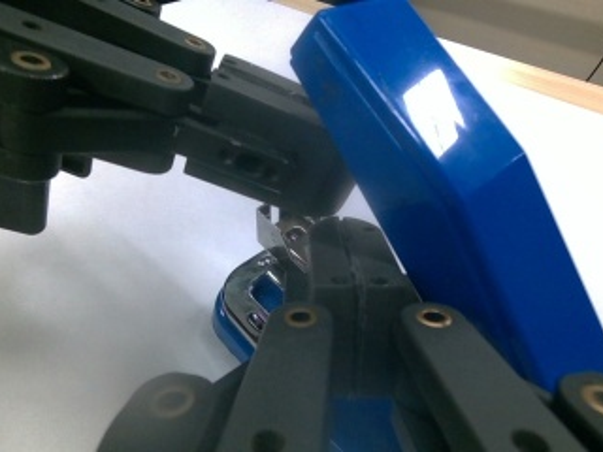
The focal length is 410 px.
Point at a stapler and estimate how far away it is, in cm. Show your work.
Pixel: (462, 189)
Edge pixels: (389, 240), (528, 162)
Span in the image = sqrt((528 - 389)^2 + (240 - 162)^2) = 159 px
Physical span ≈ 2.5 cm
Depth = focal length * physical span / span in the image = 410 * 2.5 / 159 = 6.4 cm
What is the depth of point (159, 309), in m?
0.147
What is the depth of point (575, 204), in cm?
19.0
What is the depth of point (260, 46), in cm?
33.2
